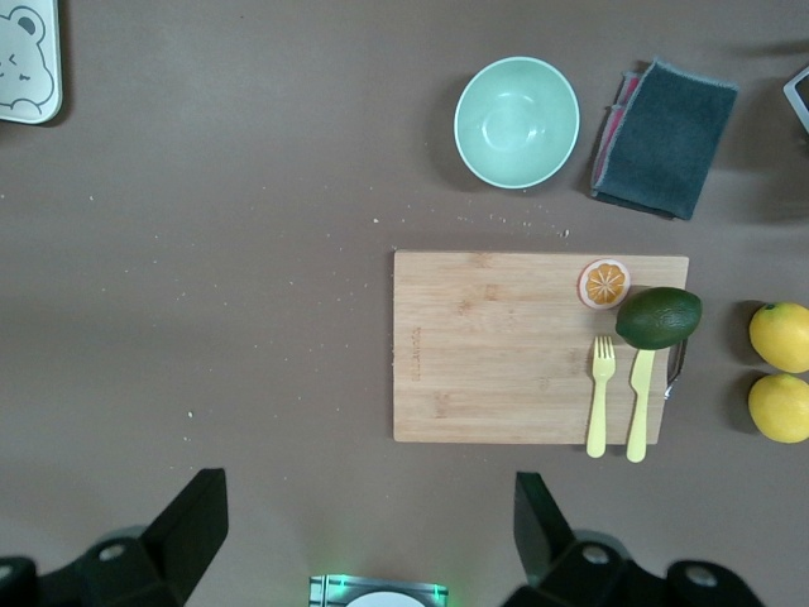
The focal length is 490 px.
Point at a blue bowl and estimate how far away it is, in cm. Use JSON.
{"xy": [518, 108], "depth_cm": 49.7}
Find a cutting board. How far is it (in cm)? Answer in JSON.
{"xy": [496, 329], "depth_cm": 56.5}
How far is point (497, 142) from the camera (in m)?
0.51
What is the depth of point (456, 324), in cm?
56.4
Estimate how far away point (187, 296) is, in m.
0.58
